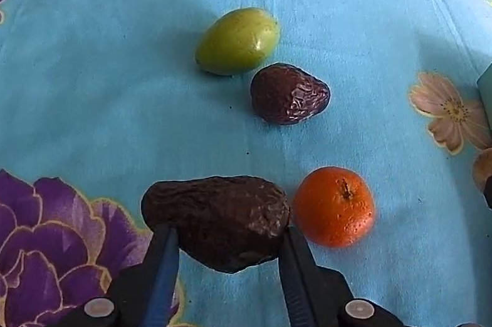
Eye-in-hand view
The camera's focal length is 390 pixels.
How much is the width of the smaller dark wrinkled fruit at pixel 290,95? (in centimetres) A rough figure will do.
4 centimetres
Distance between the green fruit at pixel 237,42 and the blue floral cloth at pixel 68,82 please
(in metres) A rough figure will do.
0.10 metres
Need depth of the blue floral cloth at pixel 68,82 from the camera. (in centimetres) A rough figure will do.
20 centimetres
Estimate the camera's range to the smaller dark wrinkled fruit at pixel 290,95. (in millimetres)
198 millimetres
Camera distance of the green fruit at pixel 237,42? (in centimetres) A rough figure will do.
21 centimetres
